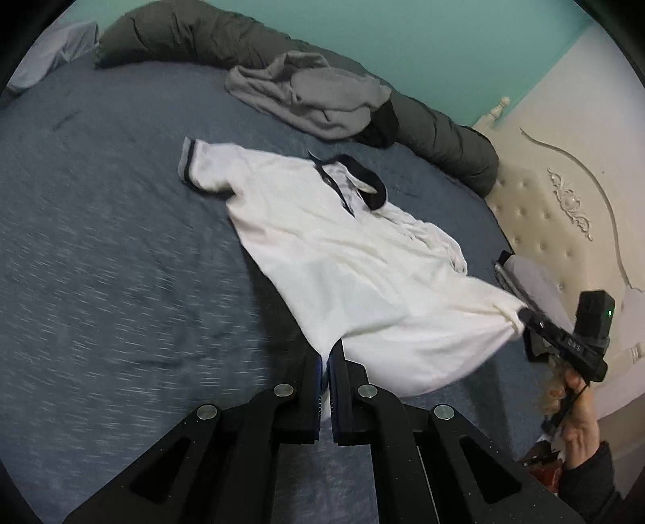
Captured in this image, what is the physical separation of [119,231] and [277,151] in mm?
324

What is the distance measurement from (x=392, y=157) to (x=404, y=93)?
19.19 inches

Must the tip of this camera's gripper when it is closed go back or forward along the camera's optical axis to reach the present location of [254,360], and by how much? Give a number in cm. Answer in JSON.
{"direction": "forward", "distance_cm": 9.4}

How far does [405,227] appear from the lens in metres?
0.48

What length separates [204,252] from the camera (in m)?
0.26

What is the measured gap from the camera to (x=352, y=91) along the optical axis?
1.932 feet

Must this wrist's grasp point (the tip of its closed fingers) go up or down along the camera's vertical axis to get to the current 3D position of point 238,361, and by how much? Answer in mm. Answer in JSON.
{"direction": "down", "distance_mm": 49}

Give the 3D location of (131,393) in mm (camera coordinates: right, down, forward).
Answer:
(-163, 102, 144)

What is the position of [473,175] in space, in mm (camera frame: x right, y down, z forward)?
(700, -457, 938)

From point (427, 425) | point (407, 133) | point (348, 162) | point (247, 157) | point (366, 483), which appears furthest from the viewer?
point (407, 133)

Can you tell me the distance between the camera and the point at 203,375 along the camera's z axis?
0.625ft

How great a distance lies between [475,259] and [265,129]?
665 millimetres

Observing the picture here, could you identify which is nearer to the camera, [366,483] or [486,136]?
[366,483]

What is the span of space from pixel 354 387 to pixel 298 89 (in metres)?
0.67

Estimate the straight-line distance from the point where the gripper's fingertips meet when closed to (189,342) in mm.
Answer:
144

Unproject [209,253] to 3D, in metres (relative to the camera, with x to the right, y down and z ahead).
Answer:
(-0.128, -0.022, 0.258)

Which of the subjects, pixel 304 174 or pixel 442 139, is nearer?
pixel 304 174

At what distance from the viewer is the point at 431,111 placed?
833 mm

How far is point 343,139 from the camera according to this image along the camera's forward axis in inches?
24.29

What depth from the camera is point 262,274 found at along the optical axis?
0.923 ft

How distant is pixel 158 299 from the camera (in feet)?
0.66

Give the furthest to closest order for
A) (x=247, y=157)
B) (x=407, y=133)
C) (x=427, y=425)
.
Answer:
(x=407, y=133), (x=247, y=157), (x=427, y=425)

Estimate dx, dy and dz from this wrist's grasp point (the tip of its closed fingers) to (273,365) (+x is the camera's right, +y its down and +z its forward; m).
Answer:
(-0.049, 0.058, 0.102)

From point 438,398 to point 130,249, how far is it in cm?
44.4

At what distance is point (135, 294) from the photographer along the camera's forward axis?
188 mm

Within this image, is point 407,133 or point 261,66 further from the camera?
point 407,133

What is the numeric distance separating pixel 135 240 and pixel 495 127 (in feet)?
4.72
